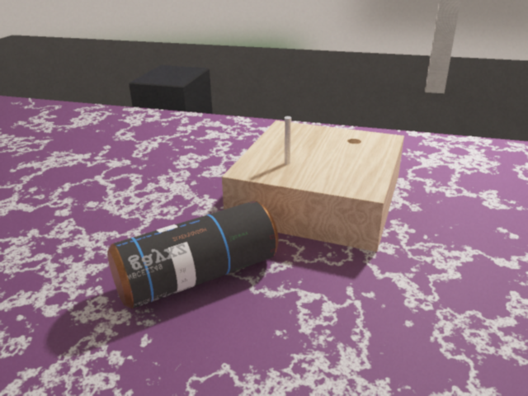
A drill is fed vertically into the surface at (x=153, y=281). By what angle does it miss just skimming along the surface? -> About 11°
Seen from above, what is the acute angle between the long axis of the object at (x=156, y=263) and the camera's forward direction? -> About 60°
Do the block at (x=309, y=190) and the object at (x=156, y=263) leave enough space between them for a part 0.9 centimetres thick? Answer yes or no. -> Yes
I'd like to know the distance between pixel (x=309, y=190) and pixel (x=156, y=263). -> About 15.5 centimetres
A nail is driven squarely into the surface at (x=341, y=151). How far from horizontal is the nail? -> About 90°
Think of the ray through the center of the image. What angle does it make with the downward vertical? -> About 60°
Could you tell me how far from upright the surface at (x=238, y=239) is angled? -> About 33°
